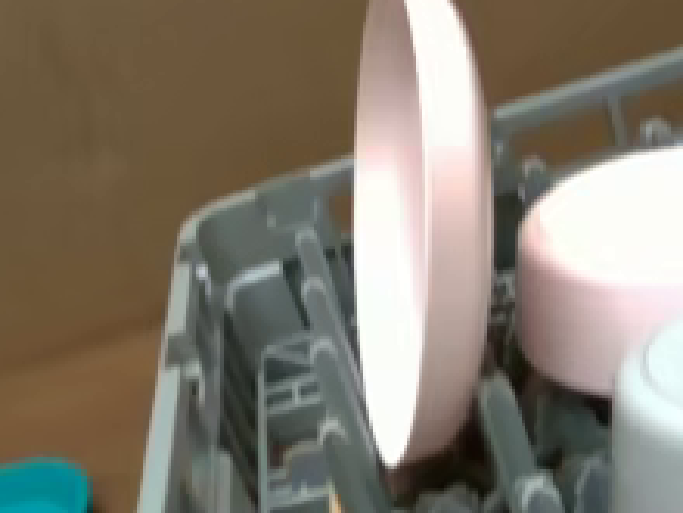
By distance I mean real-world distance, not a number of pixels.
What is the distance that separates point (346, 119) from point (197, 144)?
0.090 meters

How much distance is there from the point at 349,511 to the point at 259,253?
8.35 inches

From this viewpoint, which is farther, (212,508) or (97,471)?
(97,471)

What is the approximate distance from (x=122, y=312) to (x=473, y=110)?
1.302 feet

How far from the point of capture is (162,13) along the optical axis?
22.64 inches

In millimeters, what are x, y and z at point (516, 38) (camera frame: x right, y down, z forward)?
(96, -124, 596)

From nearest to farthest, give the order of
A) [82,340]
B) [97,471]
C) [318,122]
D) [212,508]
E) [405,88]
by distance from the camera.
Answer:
[212,508]
[405,88]
[97,471]
[318,122]
[82,340]

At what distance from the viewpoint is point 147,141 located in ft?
1.992

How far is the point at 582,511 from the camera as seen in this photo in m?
0.372

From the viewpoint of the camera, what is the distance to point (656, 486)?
0.937 ft

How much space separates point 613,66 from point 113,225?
1.012ft

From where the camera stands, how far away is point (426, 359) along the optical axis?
0.316 m

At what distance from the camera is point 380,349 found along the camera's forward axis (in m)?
0.443

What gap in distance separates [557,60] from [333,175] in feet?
0.551

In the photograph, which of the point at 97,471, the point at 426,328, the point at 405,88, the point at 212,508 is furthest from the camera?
the point at 97,471

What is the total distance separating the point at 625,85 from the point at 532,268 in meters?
0.151

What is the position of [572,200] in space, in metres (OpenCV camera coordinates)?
(0.088, -0.023, 0.422)

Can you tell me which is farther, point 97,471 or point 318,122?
point 318,122

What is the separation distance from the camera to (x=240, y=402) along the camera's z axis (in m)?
0.481

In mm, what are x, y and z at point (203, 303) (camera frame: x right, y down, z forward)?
(-66, 22, 475)

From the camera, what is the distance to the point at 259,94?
60.0cm

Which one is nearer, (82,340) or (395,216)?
(395,216)

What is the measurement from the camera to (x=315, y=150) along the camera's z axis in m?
0.617
